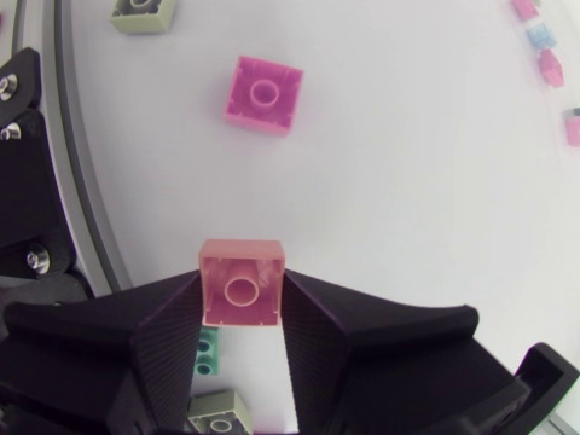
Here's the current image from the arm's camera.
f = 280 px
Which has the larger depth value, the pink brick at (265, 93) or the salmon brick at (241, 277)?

Depth comparison of the pink brick at (265, 93) and the salmon brick at (241, 277): the farther is the pink brick.

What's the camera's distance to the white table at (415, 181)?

As far as I can tell, the white table at (415, 181) is 15.5 cm from the camera.

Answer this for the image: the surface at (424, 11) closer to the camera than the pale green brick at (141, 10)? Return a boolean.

False

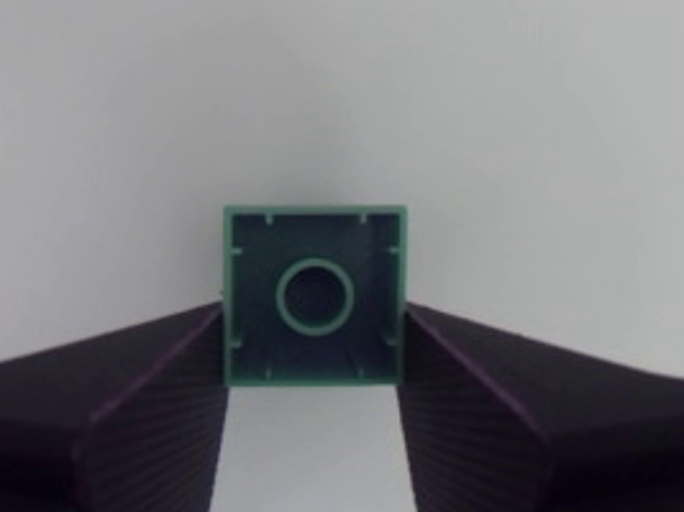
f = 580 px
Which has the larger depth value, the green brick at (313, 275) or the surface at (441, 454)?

Depth comparison of the green brick at (313, 275) and the surface at (441, 454): the farther is the green brick at (313, 275).

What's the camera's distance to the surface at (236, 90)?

As far as I can tell, the surface at (236, 90) is 12.3 cm from the camera.

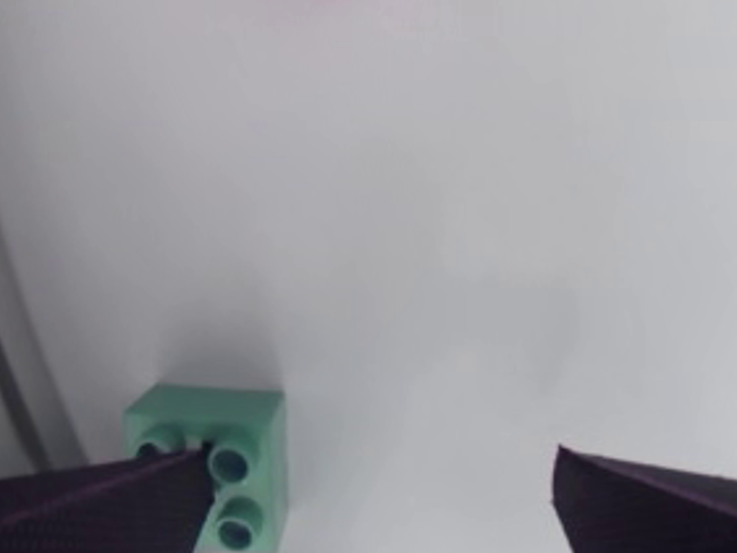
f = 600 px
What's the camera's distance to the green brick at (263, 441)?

As far as I can tell, the green brick at (263, 441) is 11.0 cm from the camera.

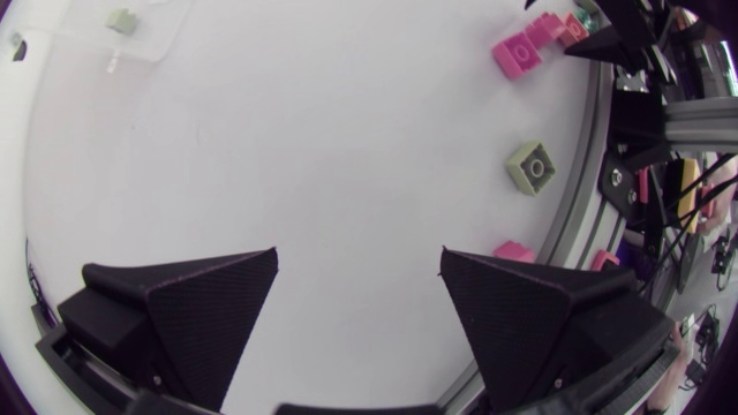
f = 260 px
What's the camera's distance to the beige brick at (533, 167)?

As far as I can tell, the beige brick at (533, 167) is 17.3 cm from the camera.

